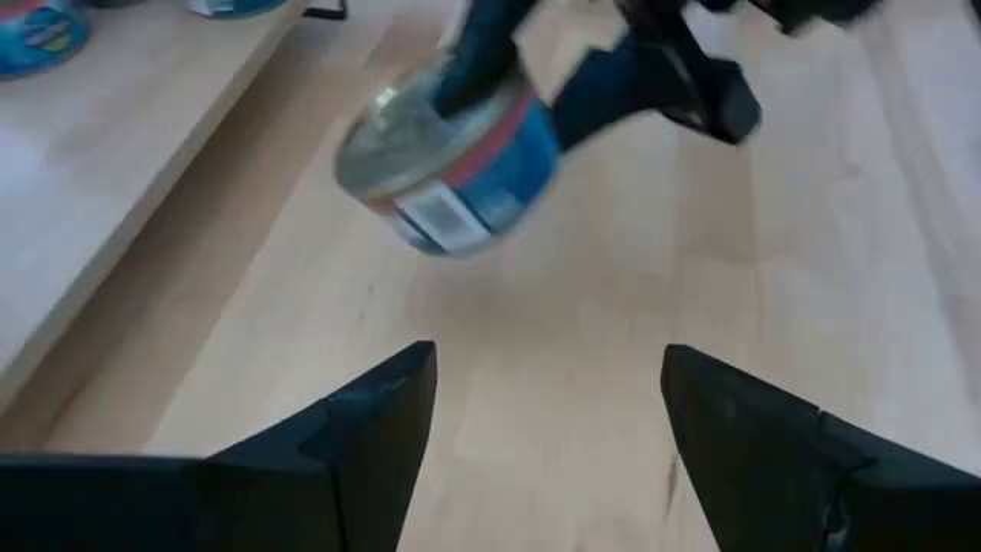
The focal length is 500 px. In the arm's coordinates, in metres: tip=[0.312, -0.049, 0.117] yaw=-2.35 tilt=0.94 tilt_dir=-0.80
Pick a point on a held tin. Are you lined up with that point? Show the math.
Held tin: at (446, 163)
Where the gripper would land if lowered straight down: (514, 489)
Gap right in the picture ~ -0.026 m
Gap up in the picture ~ 0.077 m
Picture right, in the arm's axes = (cos(yaw), sin(yaw)) = (cos(-2.35), sin(-2.35)) = (-0.703, -0.711)
Picture up, in the arm's axes = (-sin(yaw), cos(yaw)) = (0.711, -0.703)
Move = gap right * picture right + gap up * picture up = -0.026 * (-0.703, -0.711) + 0.077 * (0.711, -0.703) = (0.073, -0.036) m
Goal = tip + move = (0.312, -0.049) + (0.073, -0.036) = (0.385, -0.085) m
Distance to move = sqrt(0.073**2 + (-0.036)**2) = 0.081 m
Lined up (within 0.02 m)? 0.081 >= 0.02, so no
